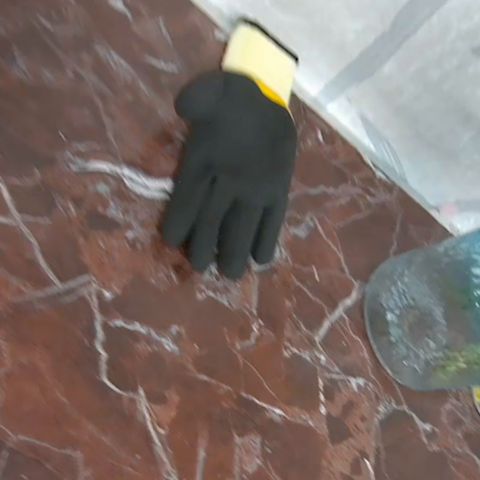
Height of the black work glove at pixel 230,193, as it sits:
5.0cm.
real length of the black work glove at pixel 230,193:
16.8cm.
